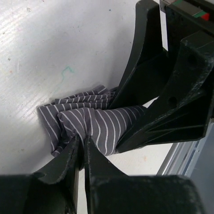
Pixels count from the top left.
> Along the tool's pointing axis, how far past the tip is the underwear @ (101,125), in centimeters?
1.1cm
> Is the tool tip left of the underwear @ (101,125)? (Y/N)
Y
